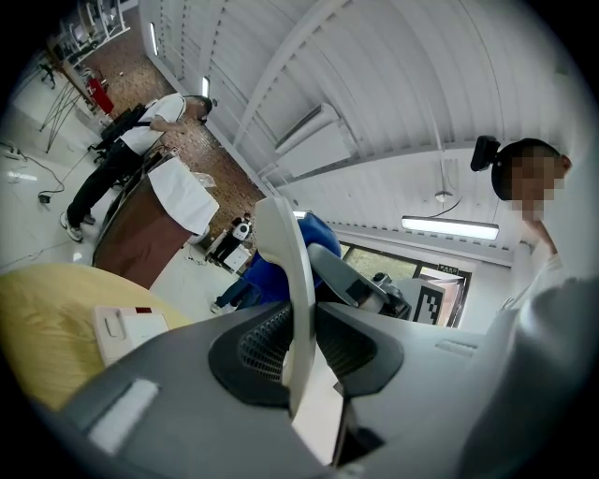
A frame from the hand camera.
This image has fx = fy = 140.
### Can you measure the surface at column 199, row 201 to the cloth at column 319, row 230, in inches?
31.9 in

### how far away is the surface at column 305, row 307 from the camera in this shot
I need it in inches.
3.8 in

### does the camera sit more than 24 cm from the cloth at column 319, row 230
No

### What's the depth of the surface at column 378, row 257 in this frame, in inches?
111.2 in

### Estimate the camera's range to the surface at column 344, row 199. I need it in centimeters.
285.5 cm

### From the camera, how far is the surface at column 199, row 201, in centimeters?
68.8 cm

